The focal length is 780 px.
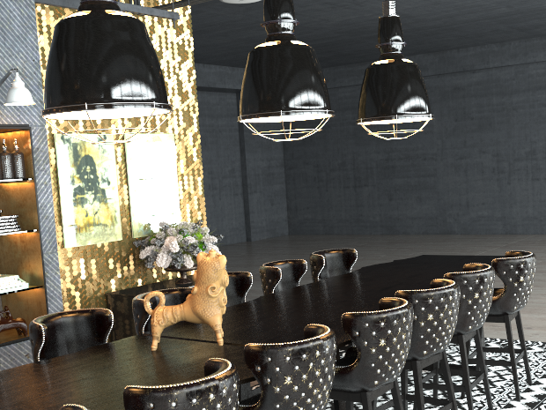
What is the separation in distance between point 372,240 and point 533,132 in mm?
4406

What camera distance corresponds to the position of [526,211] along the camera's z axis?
57.5 ft

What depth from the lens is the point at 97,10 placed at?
3.67 m

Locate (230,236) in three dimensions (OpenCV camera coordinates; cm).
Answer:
(-108, 81, 1988)

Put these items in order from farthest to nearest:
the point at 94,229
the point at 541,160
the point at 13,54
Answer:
the point at 541,160 → the point at 94,229 → the point at 13,54

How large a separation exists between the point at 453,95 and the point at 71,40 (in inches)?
621

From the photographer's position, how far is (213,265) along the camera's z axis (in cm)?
426

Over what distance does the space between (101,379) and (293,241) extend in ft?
52.5

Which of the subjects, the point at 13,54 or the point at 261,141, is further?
the point at 261,141

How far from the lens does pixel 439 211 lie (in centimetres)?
1880

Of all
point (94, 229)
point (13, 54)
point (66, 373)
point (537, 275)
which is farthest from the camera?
point (537, 275)

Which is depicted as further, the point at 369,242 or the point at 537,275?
the point at 369,242

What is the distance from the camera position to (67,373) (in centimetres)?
387

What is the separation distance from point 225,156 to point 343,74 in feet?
12.0

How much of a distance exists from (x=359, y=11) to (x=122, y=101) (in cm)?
1005

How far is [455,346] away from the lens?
7.56m

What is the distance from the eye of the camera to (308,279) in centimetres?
1289

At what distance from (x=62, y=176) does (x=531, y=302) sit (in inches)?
228

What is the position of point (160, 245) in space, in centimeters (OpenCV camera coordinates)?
(-113, 41, 796)

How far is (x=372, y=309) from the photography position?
4.99 meters

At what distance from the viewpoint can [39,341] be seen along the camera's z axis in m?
4.33

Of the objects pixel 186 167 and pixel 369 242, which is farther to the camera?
pixel 369 242

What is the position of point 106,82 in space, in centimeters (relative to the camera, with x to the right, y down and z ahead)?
(-74, -54, 356)
